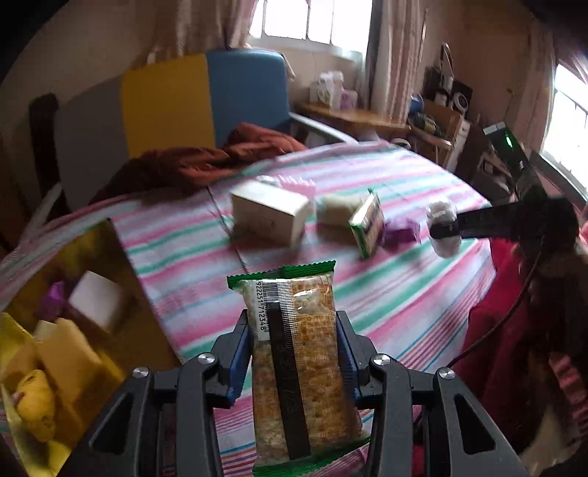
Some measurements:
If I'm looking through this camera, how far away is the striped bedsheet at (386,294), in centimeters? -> 25.1 centimeters
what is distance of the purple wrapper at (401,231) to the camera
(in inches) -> 12.0 inches
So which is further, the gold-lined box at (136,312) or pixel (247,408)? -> the gold-lined box at (136,312)
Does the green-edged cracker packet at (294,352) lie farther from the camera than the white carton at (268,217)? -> no
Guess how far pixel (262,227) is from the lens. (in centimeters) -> 30.0 centimeters
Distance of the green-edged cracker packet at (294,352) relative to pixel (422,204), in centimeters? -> 46.0 centimeters
